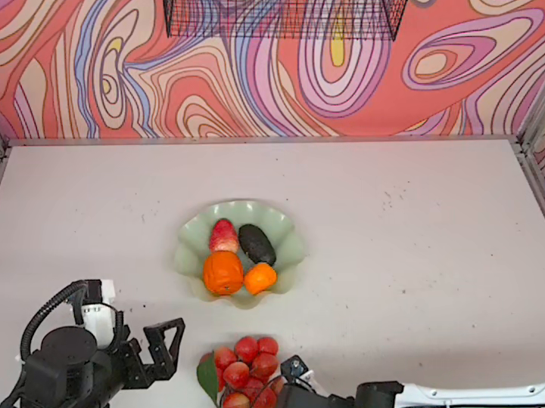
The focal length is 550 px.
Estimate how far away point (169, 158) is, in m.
1.261
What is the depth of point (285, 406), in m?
0.634
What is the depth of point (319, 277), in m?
1.024
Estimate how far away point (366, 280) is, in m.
1.015
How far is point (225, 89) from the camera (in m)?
1.182
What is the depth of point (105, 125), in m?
1.247
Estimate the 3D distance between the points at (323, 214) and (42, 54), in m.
0.644
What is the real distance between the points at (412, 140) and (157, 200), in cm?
60.7
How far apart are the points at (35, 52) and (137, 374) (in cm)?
72.3
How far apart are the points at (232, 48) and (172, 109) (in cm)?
20.2
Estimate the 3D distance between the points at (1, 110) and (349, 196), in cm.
76.9
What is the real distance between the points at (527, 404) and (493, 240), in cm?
62.7
